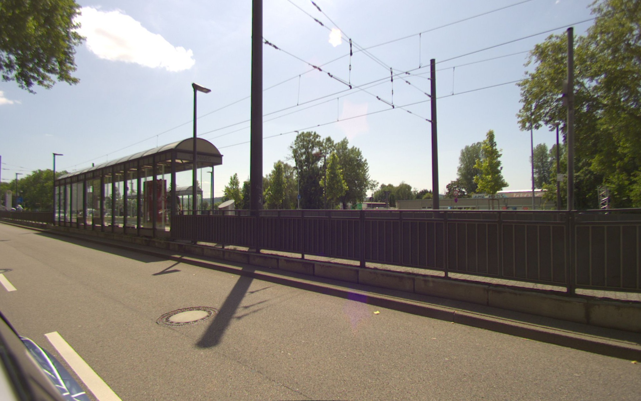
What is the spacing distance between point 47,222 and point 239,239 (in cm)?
2194

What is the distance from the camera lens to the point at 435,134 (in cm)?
1717

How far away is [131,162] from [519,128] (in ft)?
87.1

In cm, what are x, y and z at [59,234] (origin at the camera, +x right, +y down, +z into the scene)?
(-1393, 184, 1811)

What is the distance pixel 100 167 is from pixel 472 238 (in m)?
16.8

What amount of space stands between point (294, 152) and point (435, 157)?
1865 inches

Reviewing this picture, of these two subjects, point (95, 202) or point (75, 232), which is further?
point (75, 232)

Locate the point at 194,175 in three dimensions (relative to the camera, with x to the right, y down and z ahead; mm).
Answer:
(-4035, -763, 11068)

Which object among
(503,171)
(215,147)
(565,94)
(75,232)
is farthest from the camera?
(503,171)

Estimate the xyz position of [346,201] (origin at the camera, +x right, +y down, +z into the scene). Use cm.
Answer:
(684, 34, 7412)

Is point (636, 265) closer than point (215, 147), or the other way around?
point (636, 265)

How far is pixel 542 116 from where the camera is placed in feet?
79.7

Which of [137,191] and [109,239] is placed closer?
[137,191]

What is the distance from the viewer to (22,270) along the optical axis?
7.88 meters

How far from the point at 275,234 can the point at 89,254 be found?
7.05 metres

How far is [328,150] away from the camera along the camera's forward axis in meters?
64.1

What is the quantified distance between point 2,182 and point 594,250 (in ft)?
215

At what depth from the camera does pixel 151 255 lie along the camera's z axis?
9760 mm

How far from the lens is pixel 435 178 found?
17.2 m

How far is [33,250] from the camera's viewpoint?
1181 centimetres

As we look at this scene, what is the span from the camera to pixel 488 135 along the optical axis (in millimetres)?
31300

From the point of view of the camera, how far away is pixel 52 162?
72.8ft

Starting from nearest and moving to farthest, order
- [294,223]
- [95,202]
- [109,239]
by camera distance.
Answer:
[294,223], [109,239], [95,202]
